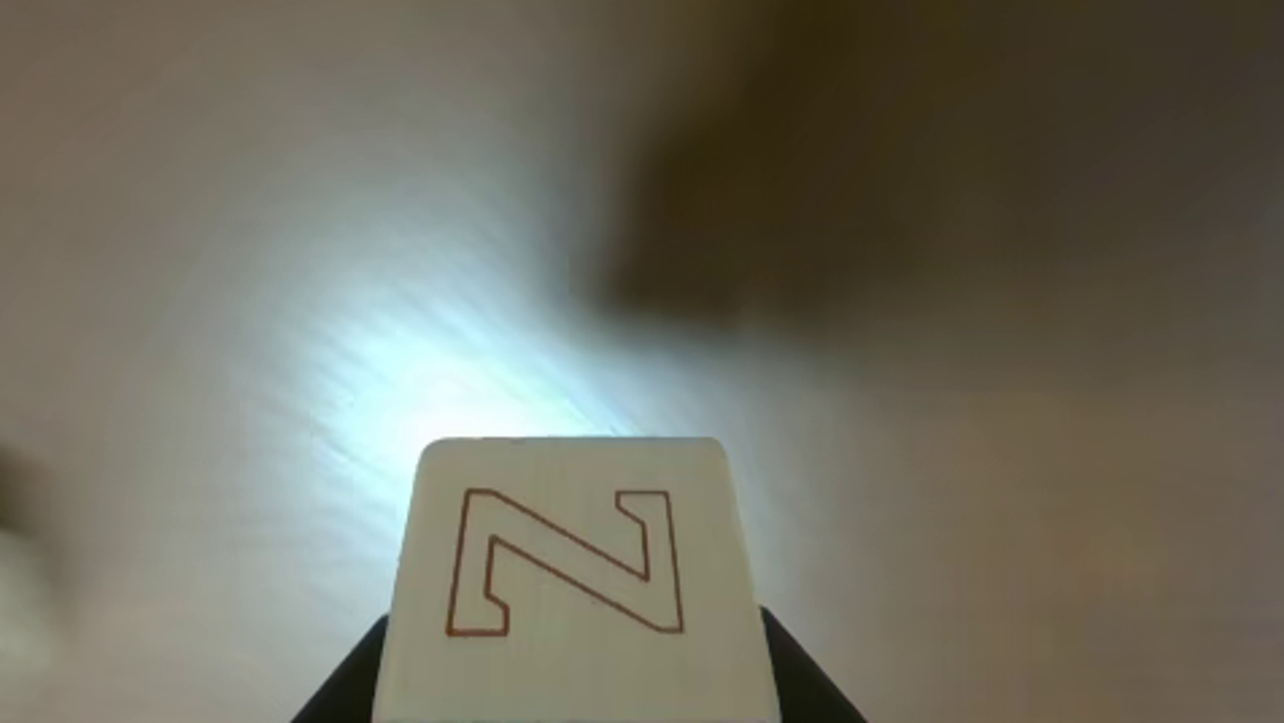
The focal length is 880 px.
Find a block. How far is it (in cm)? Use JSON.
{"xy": [578, 702], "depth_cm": 6.5}
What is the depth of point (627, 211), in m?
0.117
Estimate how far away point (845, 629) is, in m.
0.138
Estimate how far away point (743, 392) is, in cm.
12.5
